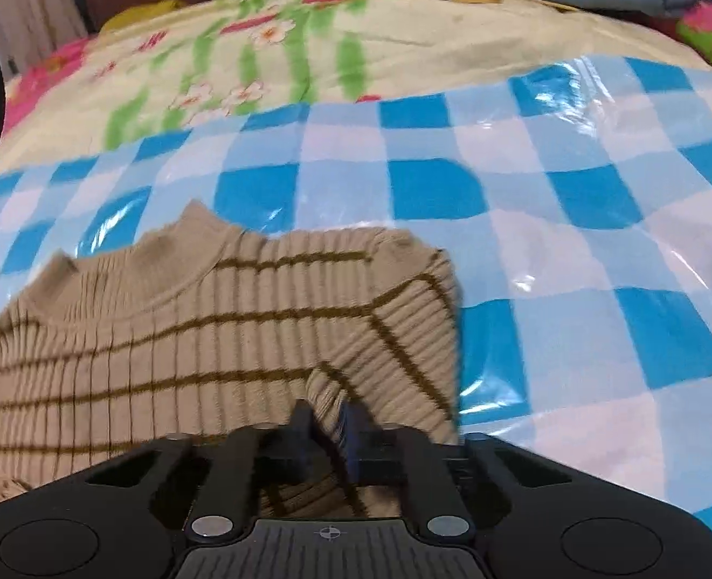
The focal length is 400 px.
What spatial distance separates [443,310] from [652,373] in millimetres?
100

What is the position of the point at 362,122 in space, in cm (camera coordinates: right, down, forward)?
(0.6, -12.7, 28.9)

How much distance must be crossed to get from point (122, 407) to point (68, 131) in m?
0.390

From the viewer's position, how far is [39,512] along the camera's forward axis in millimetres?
45

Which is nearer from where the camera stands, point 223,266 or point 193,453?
point 193,453

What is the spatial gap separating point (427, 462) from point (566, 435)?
91mm

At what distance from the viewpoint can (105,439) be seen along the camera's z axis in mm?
150

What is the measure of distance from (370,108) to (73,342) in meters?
0.276

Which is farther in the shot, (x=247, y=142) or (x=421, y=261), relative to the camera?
(x=247, y=142)

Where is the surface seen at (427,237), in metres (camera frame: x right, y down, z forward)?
(0.037, -0.027, 0.207)

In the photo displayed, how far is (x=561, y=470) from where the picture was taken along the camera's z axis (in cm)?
6.8

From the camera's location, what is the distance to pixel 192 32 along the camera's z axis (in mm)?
602

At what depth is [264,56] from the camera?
345 millimetres

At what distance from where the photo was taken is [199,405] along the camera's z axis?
0.156 meters

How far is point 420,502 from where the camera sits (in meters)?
0.062

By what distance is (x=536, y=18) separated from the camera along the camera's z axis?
0.911 feet

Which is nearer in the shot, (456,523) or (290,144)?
(456,523)

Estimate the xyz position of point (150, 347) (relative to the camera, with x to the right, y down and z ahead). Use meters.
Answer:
(-0.099, 0.027, 0.176)

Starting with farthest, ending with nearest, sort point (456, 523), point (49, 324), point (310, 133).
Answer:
point (310, 133) > point (49, 324) > point (456, 523)

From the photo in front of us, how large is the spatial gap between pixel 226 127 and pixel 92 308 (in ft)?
0.618

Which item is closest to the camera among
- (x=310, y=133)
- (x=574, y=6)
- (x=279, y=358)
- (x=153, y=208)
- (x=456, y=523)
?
(x=456, y=523)

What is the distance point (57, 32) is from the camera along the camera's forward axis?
1.276 m

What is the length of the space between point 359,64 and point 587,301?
278 millimetres
